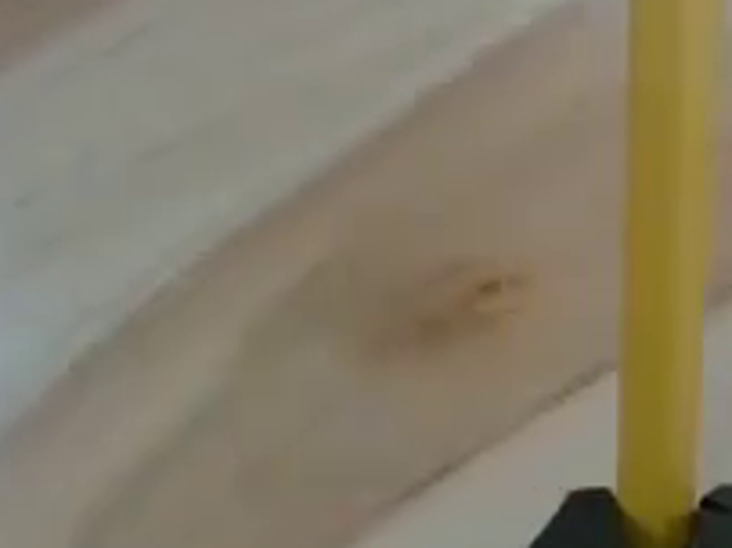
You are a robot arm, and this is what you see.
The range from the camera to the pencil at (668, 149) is 0.09 metres.
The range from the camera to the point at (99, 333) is 0.17 metres.
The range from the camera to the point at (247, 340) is 0.18 metres.
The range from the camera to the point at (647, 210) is 0.10 metres.
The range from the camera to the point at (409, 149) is 0.17 metres.
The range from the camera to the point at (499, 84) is 0.17 metres.
